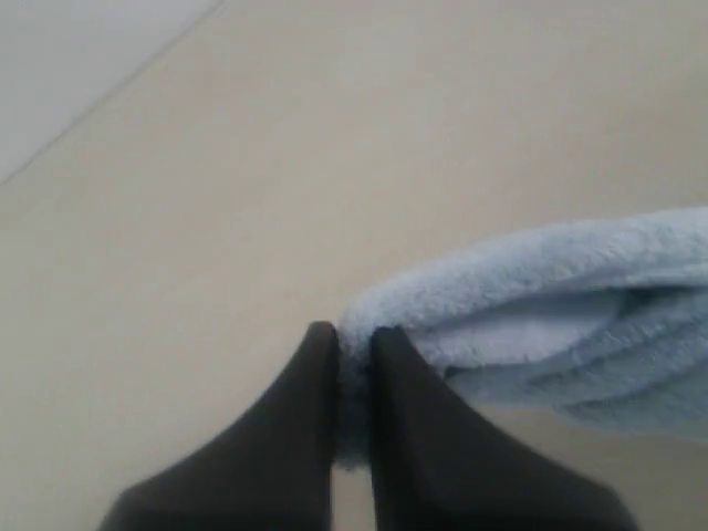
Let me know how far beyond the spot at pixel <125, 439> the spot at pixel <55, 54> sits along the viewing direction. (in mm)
72 millimeters
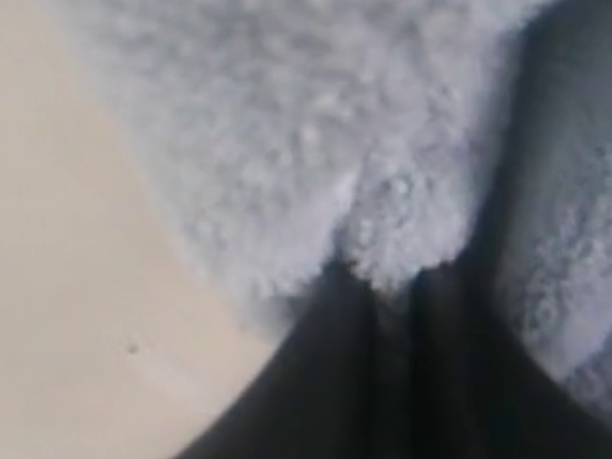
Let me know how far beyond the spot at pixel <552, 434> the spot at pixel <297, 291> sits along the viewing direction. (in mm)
50 millimeters
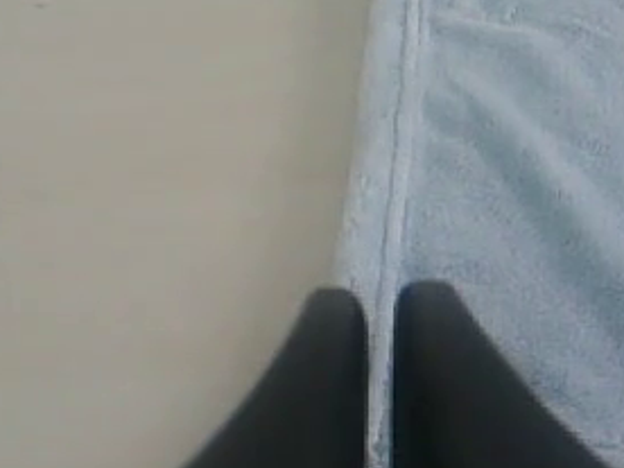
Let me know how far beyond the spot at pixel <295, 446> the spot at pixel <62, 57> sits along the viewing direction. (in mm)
441 millimeters
